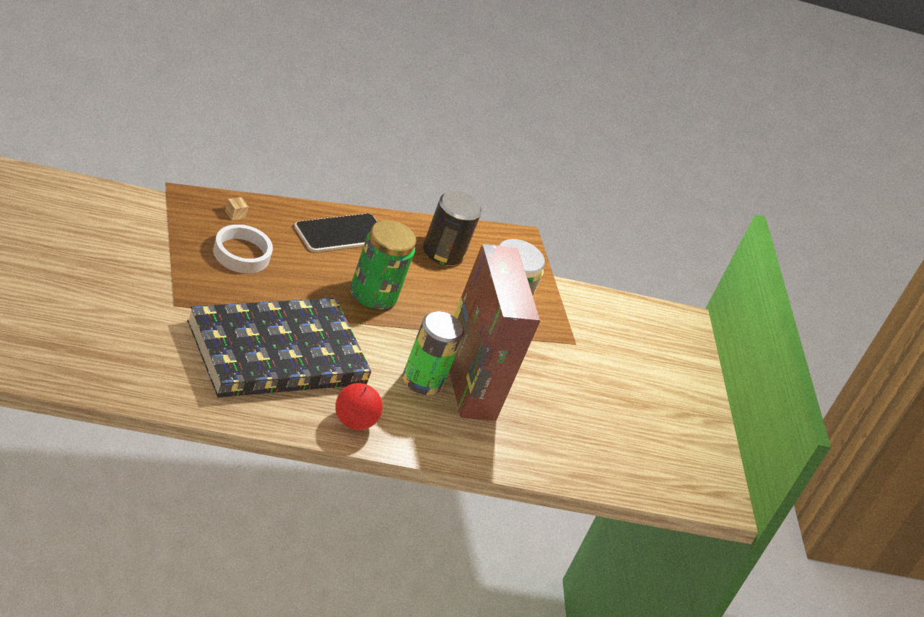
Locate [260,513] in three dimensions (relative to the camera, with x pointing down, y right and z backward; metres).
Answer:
(0.416, -0.408, -3.209)

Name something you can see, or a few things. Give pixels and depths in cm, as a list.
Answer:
- box [492,331]: 232.0 cm
- phone [335,232]: 265.2 cm

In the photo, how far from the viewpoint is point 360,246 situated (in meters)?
2.653

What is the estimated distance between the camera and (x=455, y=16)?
16.228 ft

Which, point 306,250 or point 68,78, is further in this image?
point 68,78

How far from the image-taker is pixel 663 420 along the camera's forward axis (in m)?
2.556

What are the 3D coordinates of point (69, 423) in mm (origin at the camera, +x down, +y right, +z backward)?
(234, -804, -3238)

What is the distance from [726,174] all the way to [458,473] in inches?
102.44

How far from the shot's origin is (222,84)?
429.5cm

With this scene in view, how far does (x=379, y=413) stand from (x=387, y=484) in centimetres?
108.4

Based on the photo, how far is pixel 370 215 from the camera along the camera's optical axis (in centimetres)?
271.5

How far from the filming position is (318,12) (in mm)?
4721

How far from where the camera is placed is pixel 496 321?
2310mm

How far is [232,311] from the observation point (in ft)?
7.875

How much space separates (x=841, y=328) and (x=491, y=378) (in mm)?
2170

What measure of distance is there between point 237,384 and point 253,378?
0.084 feet

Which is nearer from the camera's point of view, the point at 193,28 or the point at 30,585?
the point at 30,585

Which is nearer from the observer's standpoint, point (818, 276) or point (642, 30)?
point (818, 276)
